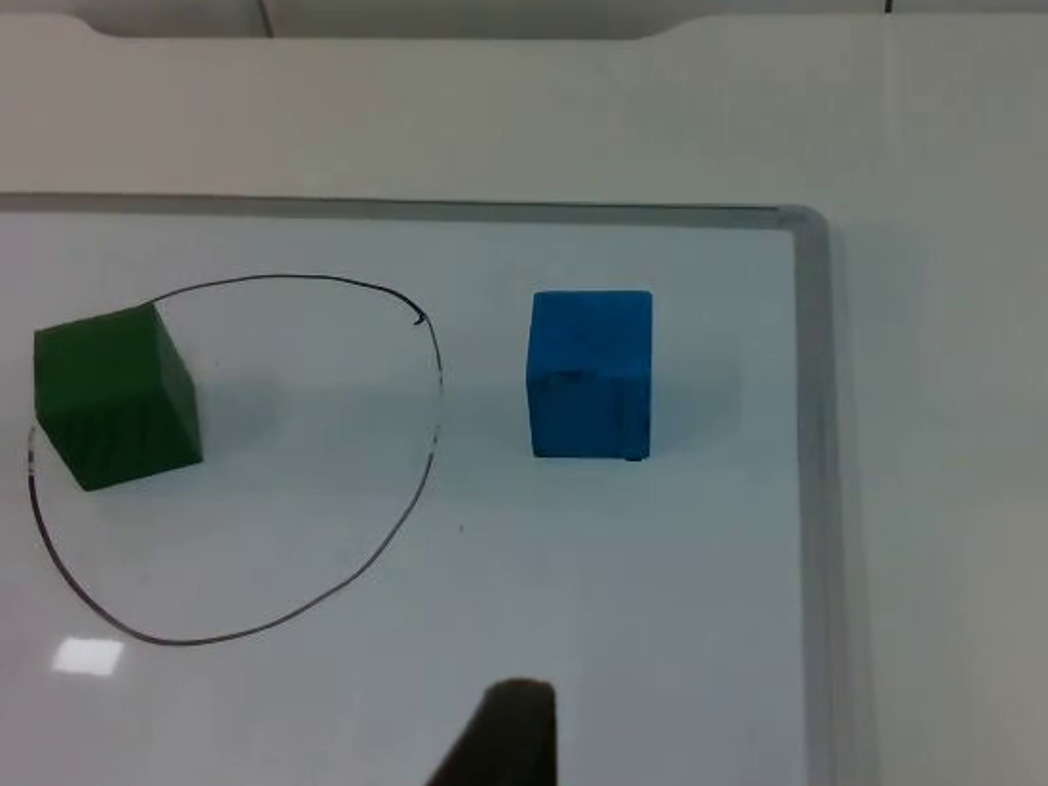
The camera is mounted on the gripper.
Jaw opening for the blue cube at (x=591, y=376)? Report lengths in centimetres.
~4.9 centimetres.
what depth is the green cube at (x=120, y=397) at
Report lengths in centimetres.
~45.1 centimetres.
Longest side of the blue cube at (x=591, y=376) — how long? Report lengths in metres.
~0.069 metres.
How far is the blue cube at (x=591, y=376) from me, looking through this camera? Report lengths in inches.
~17.6 inches.
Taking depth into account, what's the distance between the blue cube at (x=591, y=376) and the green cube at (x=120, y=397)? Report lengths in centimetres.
~18.2 centimetres.
